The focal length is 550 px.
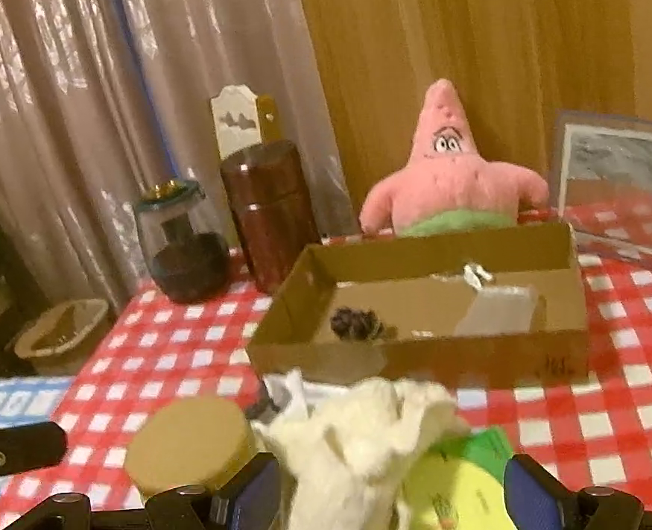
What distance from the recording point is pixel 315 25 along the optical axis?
730 mm

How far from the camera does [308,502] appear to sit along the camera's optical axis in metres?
0.30

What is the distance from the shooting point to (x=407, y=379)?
0.52 m

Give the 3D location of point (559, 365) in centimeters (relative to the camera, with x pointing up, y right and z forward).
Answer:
(-8.8, 20.9, 46.3)

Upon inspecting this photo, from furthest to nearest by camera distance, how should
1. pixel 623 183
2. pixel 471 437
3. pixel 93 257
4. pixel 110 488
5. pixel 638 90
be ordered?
pixel 93 257 > pixel 638 90 > pixel 623 183 > pixel 110 488 > pixel 471 437

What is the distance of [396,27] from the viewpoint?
0.71 metres

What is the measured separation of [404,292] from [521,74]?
13.45 inches

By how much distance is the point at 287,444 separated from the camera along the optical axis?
38.3cm

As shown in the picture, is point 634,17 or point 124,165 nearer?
point 634,17

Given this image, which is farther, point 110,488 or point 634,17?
point 634,17

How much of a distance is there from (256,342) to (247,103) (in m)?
0.86

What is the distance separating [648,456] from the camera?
1.223ft

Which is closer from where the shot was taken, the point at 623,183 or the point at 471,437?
the point at 471,437

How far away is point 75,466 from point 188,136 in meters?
1.39

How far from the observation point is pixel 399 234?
2.303 feet

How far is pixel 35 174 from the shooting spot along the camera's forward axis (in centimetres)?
196.1

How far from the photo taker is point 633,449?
1.261 ft

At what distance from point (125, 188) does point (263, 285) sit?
4.424 feet

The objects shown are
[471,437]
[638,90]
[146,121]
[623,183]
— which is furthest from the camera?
[146,121]

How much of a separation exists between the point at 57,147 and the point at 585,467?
2.02m

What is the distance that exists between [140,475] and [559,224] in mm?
515

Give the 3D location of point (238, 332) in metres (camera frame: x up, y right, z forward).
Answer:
(-0.085, -0.113, 0.709)

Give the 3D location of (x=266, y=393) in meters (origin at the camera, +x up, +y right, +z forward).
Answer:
(-0.122, -0.058, 0.524)
